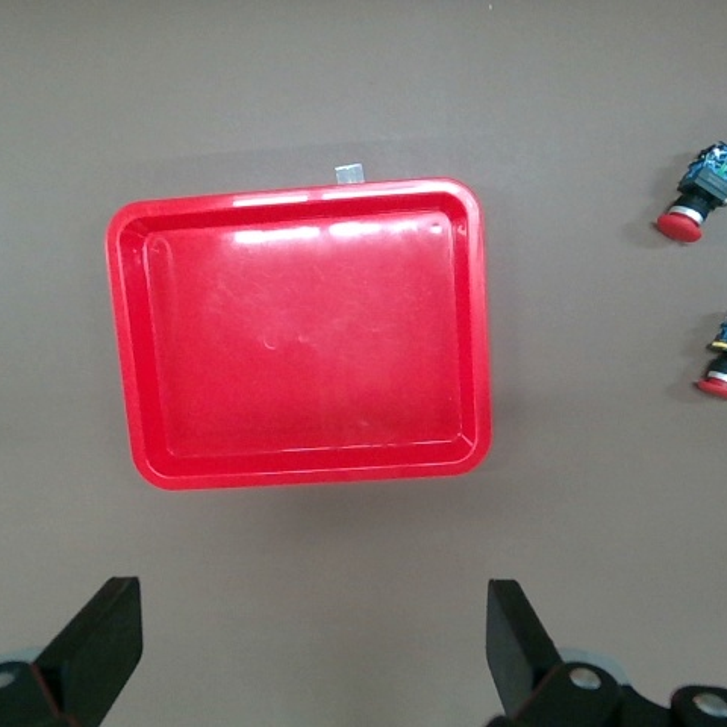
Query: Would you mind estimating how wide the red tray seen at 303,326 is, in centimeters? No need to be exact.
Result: About 34 centimeters
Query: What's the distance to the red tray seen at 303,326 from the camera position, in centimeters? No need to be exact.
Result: About 56 centimeters
